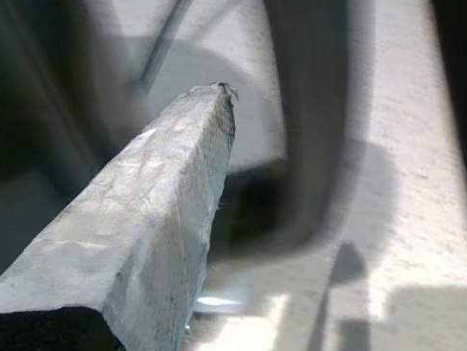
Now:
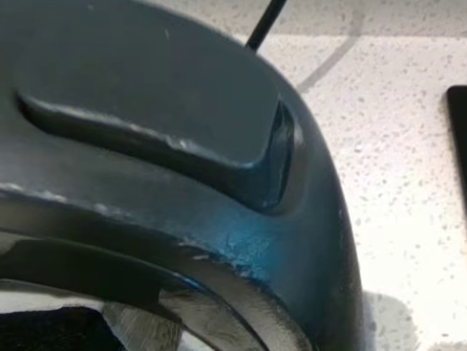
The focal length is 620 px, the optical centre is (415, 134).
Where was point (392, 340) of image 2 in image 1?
[373, 181]
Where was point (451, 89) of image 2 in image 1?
out of view
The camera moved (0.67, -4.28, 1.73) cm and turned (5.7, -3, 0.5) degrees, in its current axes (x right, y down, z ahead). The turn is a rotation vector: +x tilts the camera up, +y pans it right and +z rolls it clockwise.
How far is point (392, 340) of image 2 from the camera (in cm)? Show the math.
Match in image 1: (373, 181)
Lens distortion: small
With the camera's turn undone = (373, 181) rotated by (-5.7, 3, -0.5) degrees = (406, 244)
Disparity in y = 244 - 340 = -96 px
Pixels from centre = 244 - 134 = 110 px
Depth = (focal length · move down - pixels from centre · move ahead) / disparity = (620 · (-4.28) - 110 · 1.73) / (-96) = (-2653.6 - 190.3) / (-96) = -2843.9 / (-96) = 29.6 cm
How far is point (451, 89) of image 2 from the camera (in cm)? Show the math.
Match in image 1: out of view, so can't triangulate
Depth ≈ 40.2 cm
